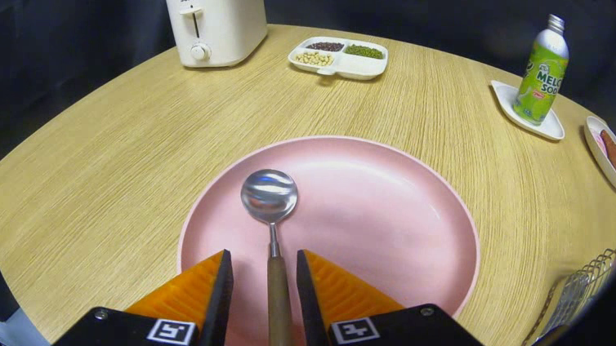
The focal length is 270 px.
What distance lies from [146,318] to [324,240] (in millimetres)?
144

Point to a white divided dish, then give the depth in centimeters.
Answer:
(339, 57), 40.7 centimeters

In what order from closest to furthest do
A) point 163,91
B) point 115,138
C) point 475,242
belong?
point 475,242 → point 115,138 → point 163,91

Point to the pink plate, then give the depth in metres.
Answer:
(381,226), 0.202 metres

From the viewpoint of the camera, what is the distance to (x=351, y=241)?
7.64 inches

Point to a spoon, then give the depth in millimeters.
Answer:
(274, 268), 157 millimeters

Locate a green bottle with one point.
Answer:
[540, 70]

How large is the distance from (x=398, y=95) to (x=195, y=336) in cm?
38.7

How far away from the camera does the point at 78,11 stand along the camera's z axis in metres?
0.407

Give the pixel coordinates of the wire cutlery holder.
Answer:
(581,295)

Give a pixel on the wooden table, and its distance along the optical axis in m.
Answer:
(103, 170), 0.238 m

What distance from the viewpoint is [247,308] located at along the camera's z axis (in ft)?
0.494

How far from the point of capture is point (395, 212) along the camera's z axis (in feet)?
0.691

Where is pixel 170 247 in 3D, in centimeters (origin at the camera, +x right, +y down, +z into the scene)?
(-10.7, 7.2, 18.7)

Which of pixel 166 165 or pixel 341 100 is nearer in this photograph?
pixel 166 165

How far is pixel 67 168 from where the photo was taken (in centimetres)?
23.5

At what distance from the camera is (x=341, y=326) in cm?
7.5

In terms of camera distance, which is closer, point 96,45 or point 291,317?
point 291,317

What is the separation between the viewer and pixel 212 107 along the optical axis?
32.6cm

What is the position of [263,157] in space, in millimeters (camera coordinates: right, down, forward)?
(-37, -14, 222)

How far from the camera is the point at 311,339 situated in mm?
79

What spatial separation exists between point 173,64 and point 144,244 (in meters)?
0.420

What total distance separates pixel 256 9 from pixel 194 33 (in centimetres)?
14.6
